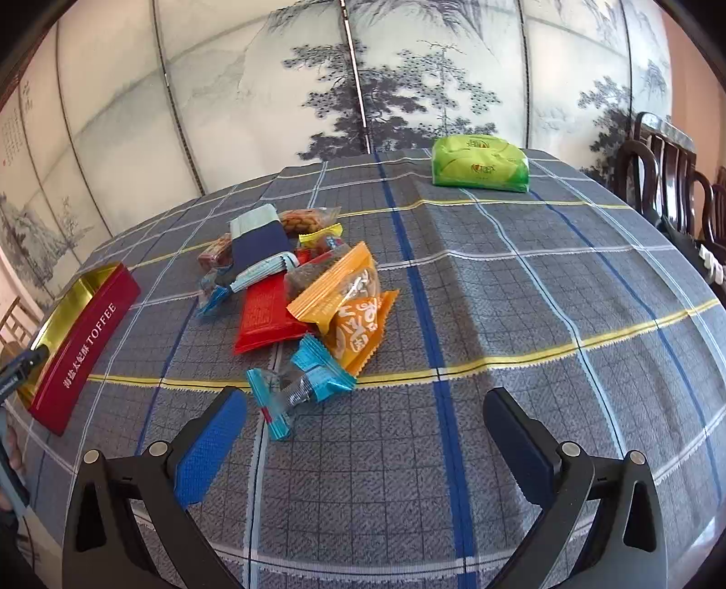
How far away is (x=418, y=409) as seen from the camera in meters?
0.142

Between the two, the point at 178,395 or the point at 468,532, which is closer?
the point at 468,532

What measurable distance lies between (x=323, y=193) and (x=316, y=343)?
0.295m

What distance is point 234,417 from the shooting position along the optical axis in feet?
0.295

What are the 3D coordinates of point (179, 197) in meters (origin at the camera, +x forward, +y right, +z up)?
(0.702, -0.571, 0.310)

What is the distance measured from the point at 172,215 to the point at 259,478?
2.025 ft

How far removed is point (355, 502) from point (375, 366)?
0.083 m

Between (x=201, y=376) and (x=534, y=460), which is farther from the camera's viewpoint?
(x=201, y=376)

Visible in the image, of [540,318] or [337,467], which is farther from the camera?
[540,318]

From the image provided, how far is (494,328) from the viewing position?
168mm

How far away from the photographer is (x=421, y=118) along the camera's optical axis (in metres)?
0.612

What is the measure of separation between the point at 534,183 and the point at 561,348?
32.4 centimetres

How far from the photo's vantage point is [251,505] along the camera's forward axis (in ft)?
0.355

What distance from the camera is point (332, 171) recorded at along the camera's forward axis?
48.3 cm

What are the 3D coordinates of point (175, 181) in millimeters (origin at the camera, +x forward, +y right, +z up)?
(665, -570, 351)

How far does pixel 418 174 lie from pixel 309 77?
1.386 ft

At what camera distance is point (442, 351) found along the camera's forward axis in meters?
0.167

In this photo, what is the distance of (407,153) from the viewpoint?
506mm

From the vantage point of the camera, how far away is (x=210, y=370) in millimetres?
181

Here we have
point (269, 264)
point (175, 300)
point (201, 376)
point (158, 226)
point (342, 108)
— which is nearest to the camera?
point (201, 376)

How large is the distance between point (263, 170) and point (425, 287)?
0.664m

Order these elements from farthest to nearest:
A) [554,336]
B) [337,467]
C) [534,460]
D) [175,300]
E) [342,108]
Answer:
[342,108] → [175,300] → [554,336] → [337,467] → [534,460]

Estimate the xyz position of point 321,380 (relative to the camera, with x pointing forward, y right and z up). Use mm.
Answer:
(144, -22, -46)
